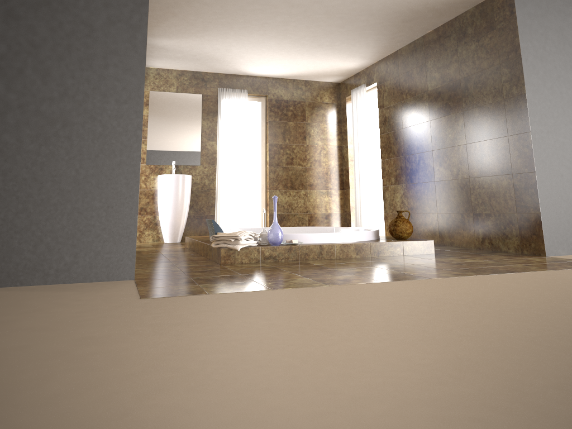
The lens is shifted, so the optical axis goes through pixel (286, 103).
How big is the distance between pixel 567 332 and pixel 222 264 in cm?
266

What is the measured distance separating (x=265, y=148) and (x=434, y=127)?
2.89 meters

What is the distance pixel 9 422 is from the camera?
0.98 m

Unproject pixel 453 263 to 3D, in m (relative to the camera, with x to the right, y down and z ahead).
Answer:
(1.26, 1.21, 3.64)

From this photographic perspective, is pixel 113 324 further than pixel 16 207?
No

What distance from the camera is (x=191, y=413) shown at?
3.33 feet

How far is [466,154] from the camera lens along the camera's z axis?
5.11 metres

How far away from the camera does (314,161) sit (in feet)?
25.3

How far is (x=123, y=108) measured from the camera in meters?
3.20

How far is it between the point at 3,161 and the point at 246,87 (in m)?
4.83

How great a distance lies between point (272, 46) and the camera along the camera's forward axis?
629 centimetres

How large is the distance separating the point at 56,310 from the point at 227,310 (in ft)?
2.46

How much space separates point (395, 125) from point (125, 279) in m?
4.32

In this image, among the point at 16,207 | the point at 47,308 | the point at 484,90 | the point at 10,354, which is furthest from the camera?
the point at 484,90

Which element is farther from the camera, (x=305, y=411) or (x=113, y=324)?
(x=113, y=324)

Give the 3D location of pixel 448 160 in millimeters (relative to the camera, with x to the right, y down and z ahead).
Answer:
(1810, 629, 5367)

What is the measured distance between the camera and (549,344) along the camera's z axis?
1483 millimetres

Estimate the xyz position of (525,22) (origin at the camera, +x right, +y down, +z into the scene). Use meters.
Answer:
(2.28, -0.77, 4.59)

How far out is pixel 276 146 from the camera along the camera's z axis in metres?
7.55

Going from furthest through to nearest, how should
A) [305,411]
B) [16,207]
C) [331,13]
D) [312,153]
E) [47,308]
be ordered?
[312,153] > [331,13] > [16,207] > [47,308] > [305,411]

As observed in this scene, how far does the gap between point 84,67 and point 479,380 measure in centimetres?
283

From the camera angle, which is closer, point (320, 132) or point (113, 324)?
point (113, 324)

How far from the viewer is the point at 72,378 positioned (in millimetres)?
1238
